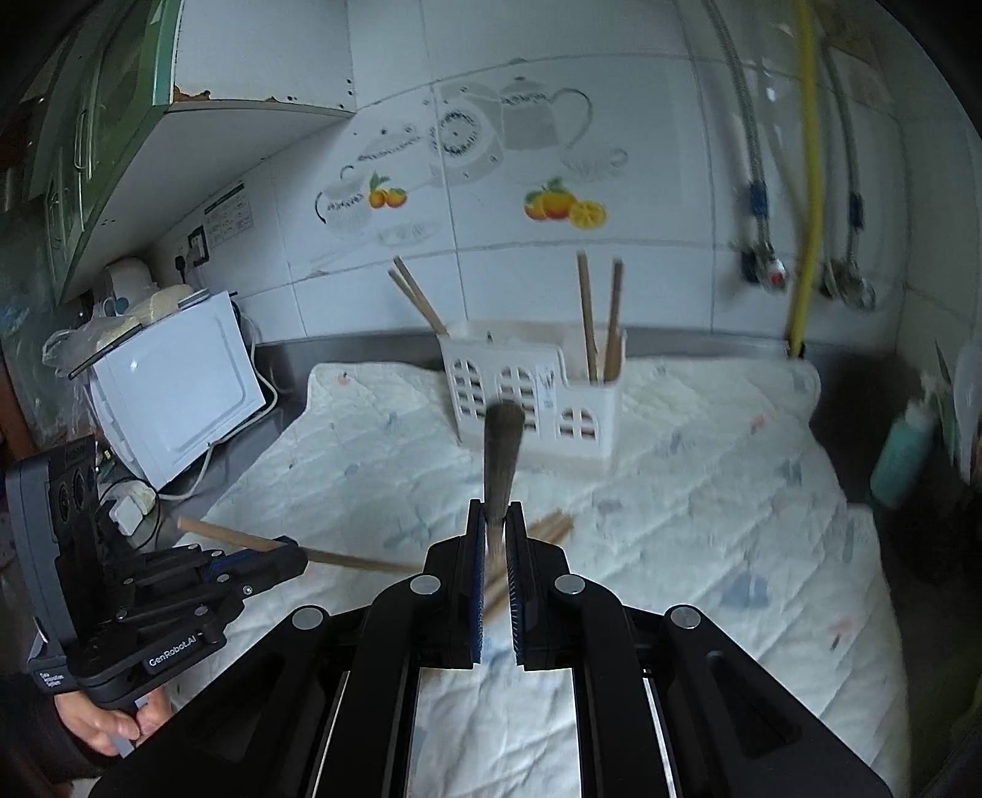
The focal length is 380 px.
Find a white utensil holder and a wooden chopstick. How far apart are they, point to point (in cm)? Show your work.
White utensil holder: pixel (529, 364), depth ≈ 35.0 cm
Wooden chopstick: pixel (612, 361), depth ≈ 31.4 cm
Difference in the image plane ≈ 6.9 cm
Depth difference = 35.0 − 31.4 = 3.6 cm
Straight-line distance = √(difference in the image plane² + depth difference²) = √(6.9² + 3.6²) = 7.8 cm
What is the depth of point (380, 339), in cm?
55.7
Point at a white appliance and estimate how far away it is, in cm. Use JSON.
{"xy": [178, 386], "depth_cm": 46.5}
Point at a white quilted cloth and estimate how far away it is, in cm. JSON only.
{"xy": [721, 508], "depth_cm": 30.8}
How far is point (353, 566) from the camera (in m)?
0.310
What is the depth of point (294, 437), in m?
0.537
